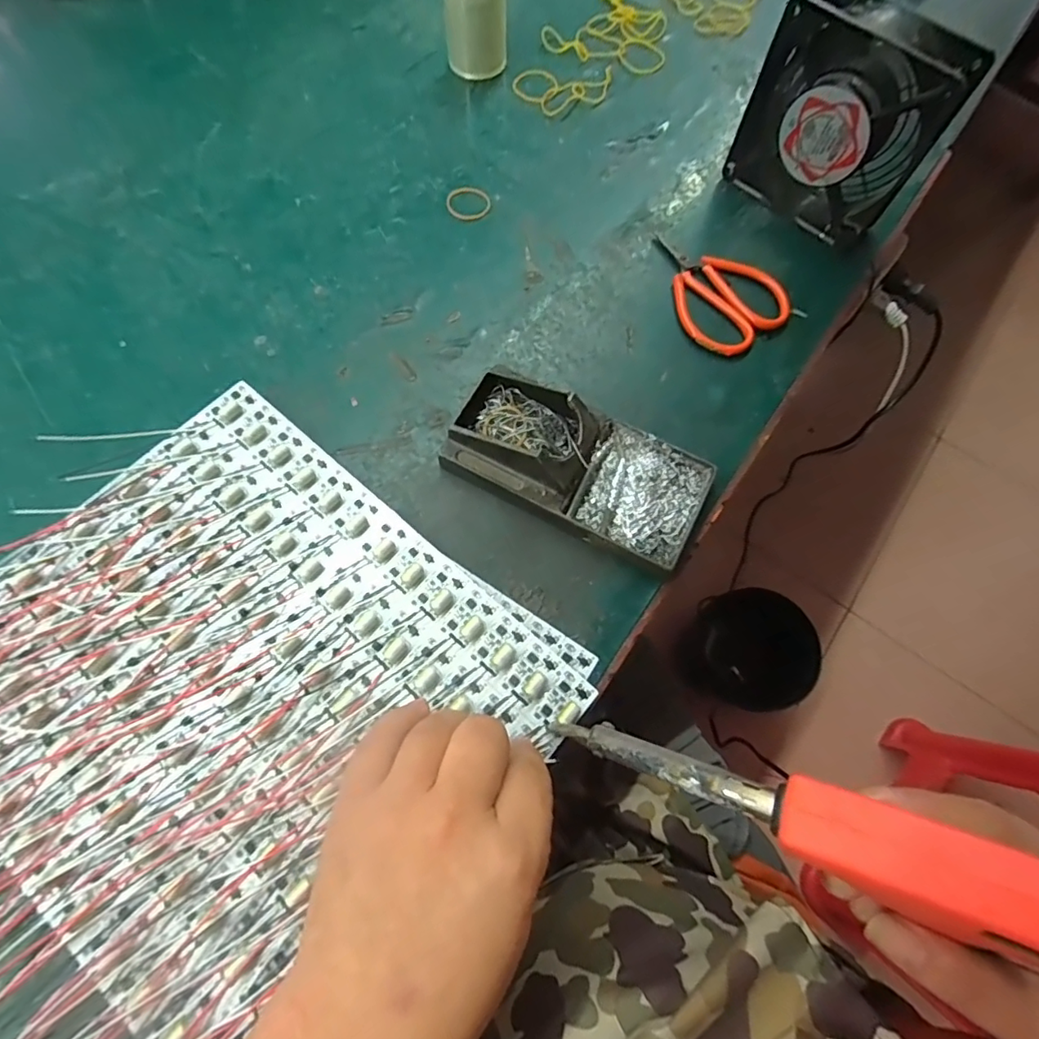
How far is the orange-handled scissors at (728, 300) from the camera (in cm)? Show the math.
Edge pixels: (655, 236), (787, 323)
Actual span across the line of sight ≈ 11.6 cm
Span in the image = √((787 - 655)² + (323 - 236)²) = 158 px
Focal length ≈ 540 px
Distance = focal length × actual span / span in the image = 540 × 11.6 / 158 = 39.6 cm
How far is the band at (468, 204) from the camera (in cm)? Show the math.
Edge pixels: (445, 204), (492, 204)
Actual span across the line of sight ≈ 3.7 cm
Span in the image = 492 - 445 = 47 px
Distance = focal length × actual span / span in the image = 540 × 3.7 / 47 = 42.5 cm
